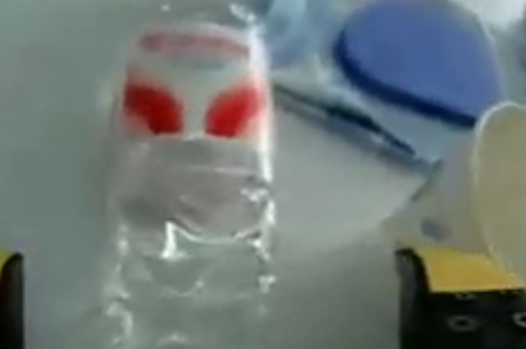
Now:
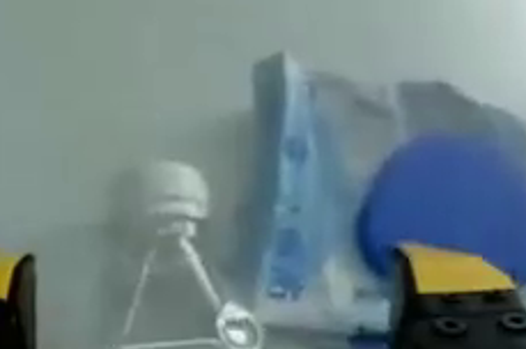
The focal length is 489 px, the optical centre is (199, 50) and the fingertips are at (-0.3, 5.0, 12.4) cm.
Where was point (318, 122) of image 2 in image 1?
out of view
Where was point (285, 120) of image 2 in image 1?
out of view
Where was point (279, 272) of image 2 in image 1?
[270, 43]
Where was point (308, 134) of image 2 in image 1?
out of view
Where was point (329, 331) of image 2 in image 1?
[311, 98]
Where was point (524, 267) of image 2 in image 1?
[474, 107]
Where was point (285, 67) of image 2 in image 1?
out of view
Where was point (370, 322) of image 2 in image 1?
[346, 102]
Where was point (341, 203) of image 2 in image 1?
[325, 25]
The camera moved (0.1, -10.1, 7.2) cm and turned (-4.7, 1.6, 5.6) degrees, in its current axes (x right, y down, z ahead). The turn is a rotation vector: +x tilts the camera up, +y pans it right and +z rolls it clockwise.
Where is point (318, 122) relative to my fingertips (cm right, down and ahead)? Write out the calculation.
In image 1: out of view, so can't triangulate
Depth by eye ≈ 19.1 cm
Right of the camera ≈ 4.8 cm
Down from the camera ≈ 2.9 cm
Offset = (right, down, depth) - fingertips = (4.8, 2.9, 19.1) - (-0.3, 5.0, 12.4) = (5.1, -2.1, 6.7) cm
Would closing now pinch that exact spot? no
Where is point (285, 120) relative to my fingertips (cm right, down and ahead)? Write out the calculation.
In image 1: out of view, so can't triangulate
Depth by eye ≈ 17.8 cm
Right of the camera = (x - centre x) · depth / focal length = (285 - 199) · 17.8 / 489 = 3.1 cm
Down from the camera = (y - centre y) · depth / focal length = (120 - 50) · 17.8 / 489 = 2.5 cm
Offset = (right, down, depth) - fingertips = (3.1, 2.5, 17.8) - (-0.3, 5.0, 12.4) = (3.4, -2.5, 5.4) cm
Would closing now pinch that exact spot? no
